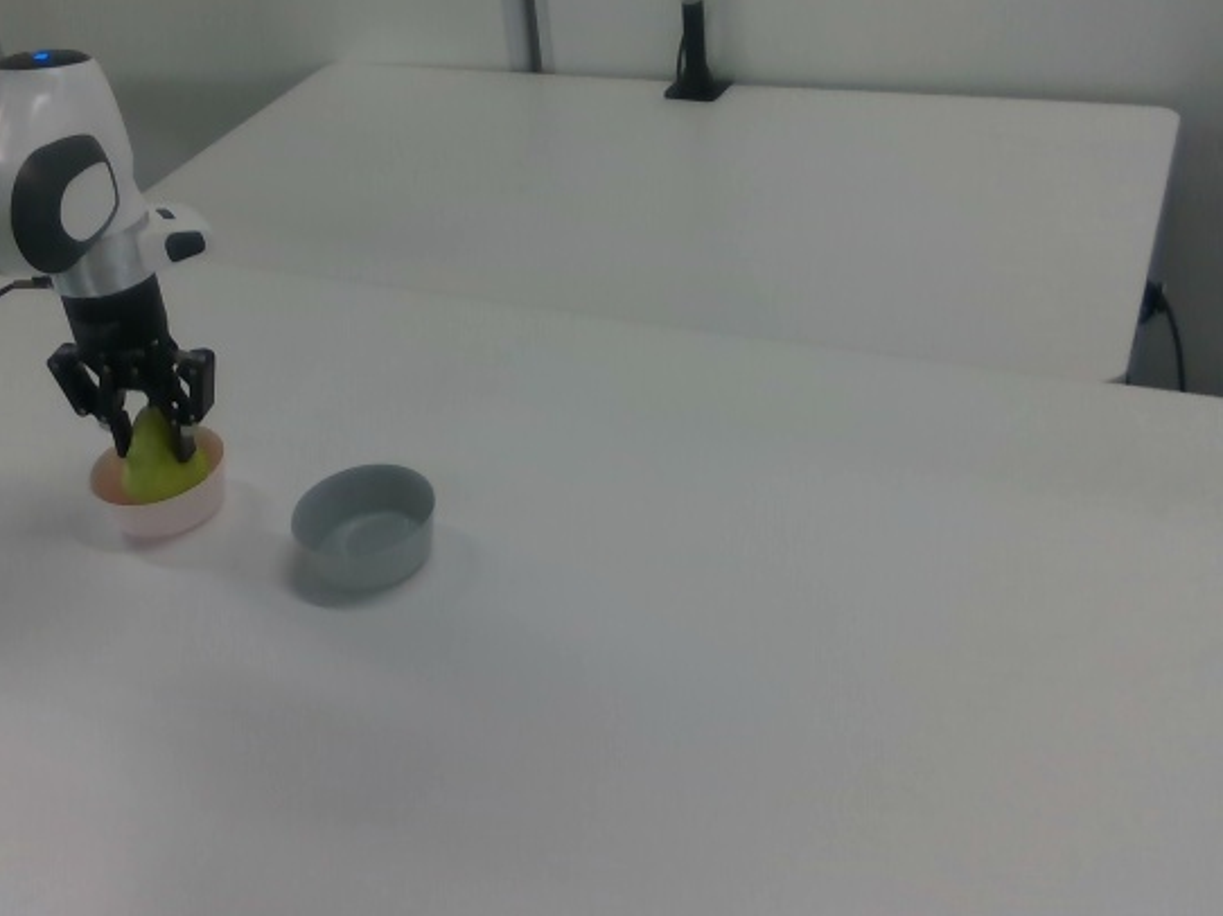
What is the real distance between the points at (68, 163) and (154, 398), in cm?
24.9
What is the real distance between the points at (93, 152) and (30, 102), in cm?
5.3
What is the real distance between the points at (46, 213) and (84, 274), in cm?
12.2
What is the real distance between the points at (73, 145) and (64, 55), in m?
0.078
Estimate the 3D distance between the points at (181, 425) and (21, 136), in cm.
30.4
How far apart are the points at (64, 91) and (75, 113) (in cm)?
1.7
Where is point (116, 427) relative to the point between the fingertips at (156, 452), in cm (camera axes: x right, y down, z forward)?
-3.0, -2.2, -1.8
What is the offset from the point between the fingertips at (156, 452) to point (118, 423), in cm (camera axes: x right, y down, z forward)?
-2.9, -2.6, -1.5
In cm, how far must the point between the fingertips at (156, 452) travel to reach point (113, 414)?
5.0
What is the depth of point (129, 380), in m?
1.132
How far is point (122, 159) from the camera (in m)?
1.025
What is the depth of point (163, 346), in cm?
111.0
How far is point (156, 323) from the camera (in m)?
1.100
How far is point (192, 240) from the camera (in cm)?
108.2
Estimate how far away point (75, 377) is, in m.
1.150
